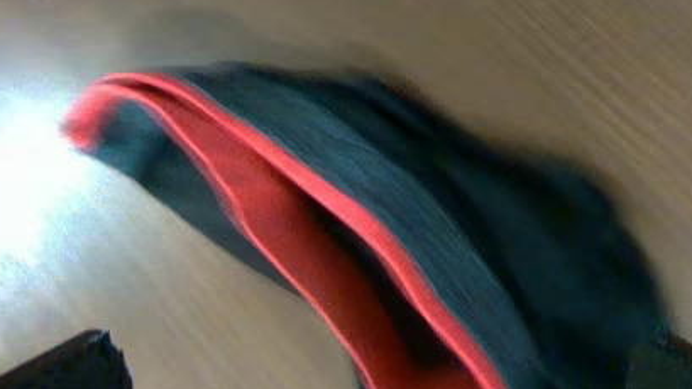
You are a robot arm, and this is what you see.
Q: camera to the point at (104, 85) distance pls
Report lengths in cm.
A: Maybe 33.1 cm.
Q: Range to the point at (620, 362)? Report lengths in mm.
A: Estimated at 283 mm.
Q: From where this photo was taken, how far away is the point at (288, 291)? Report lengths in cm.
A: Around 35.5 cm.
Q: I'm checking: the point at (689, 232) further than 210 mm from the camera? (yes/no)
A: yes
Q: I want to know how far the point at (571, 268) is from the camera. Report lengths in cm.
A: It's about 28.7 cm away.
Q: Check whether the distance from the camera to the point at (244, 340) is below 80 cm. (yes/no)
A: yes
